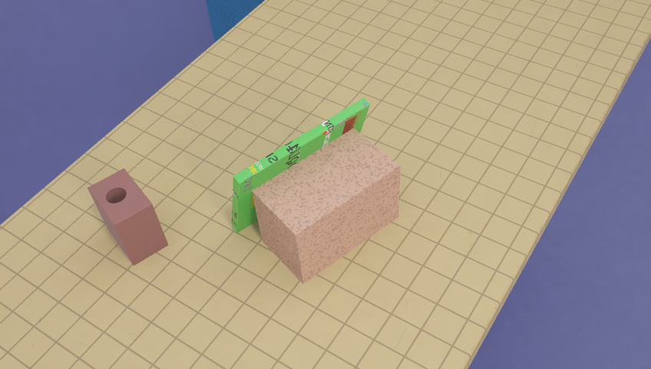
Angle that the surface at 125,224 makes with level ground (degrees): 89°
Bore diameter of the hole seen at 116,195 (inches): 0.8 in
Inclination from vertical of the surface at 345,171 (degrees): 90°
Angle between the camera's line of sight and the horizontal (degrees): 49°
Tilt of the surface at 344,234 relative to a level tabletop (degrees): 90°
